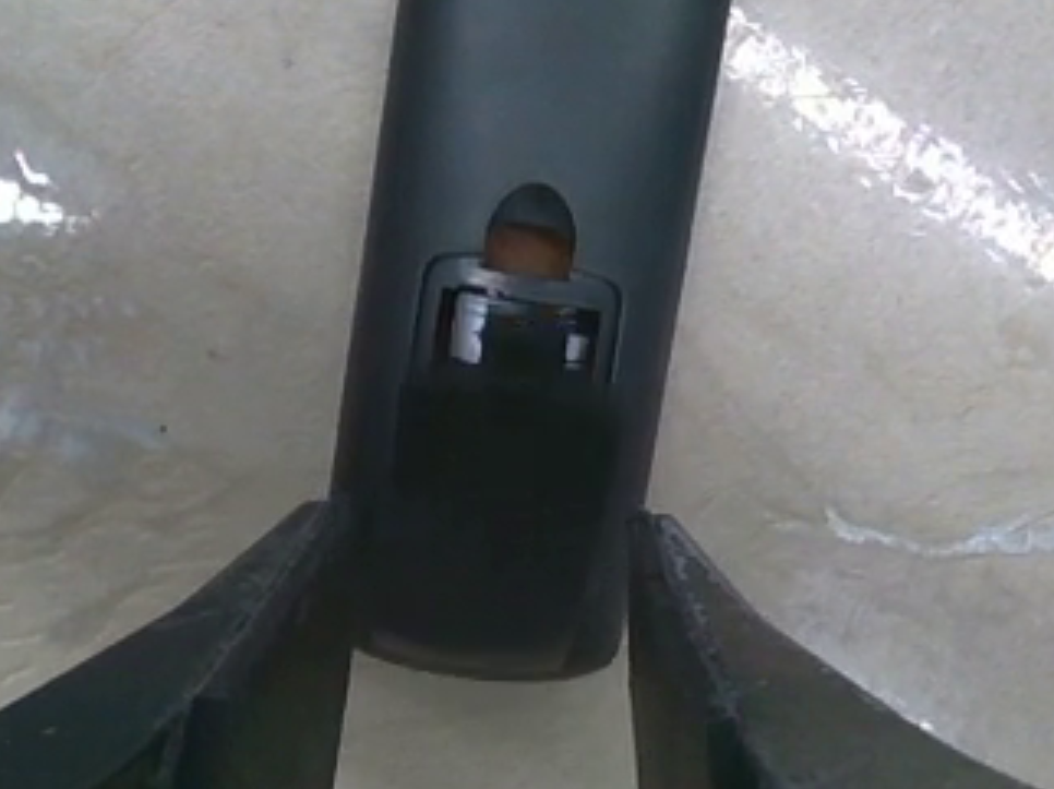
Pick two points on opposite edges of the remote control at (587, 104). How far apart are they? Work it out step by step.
Actual size ≈ 4.5 cm
Opposite edges: (389, 75), (710, 122)
Size in the image = √((710 - 389)² + (122 - 75)²) = 324 px
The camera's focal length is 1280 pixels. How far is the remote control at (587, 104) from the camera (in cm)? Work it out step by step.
Depth = focal length × actual size / size in the image = 1280 × 4.5 / 324 = 17.8 cm
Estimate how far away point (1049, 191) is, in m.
0.20
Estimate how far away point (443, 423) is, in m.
0.18
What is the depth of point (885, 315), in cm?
19.8
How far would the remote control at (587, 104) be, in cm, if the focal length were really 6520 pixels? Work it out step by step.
Depth = focal length × actual size / size in the image = 6520 × 4.5 / 324 = 90.6 cm
